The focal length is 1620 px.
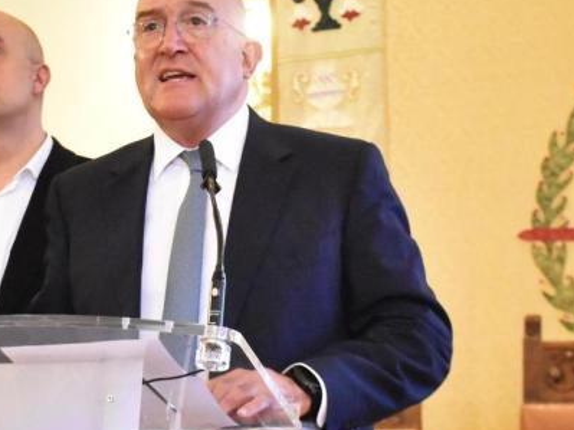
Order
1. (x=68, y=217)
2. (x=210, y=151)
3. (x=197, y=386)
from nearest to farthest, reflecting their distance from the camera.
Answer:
1. (x=197, y=386)
2. (x=210, y=151)
3. (x=68, y=217)

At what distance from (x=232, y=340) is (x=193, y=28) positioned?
33.8 inches

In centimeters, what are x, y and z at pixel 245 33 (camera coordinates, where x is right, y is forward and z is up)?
(-7, 255, 28)

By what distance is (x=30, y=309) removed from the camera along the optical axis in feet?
8.53

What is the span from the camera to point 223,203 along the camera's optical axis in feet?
7.93

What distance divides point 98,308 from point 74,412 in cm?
57

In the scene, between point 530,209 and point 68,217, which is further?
point 530,209

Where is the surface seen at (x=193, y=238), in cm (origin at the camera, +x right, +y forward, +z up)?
(-13, 231, -3)

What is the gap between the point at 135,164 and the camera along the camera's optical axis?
254cm

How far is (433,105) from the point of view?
5.45m

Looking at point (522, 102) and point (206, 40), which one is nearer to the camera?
point (206, 40)

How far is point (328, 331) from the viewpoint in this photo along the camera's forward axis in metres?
2.35

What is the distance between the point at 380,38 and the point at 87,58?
1.35 meters

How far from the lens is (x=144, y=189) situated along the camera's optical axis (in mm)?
2481

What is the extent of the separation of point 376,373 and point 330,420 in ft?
0.42

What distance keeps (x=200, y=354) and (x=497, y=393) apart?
365cm

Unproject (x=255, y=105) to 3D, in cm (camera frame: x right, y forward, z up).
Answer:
(-12, 588, 40)

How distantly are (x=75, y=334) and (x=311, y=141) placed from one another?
0.78m

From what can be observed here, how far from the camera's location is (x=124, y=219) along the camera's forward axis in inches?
96.2

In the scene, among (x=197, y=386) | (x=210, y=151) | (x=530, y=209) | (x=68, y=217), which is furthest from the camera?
(x=530, y=209)

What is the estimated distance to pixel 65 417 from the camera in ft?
5.92

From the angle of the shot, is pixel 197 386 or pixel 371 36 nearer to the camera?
pixel 197 386

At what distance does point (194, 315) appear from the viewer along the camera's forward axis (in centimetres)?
226
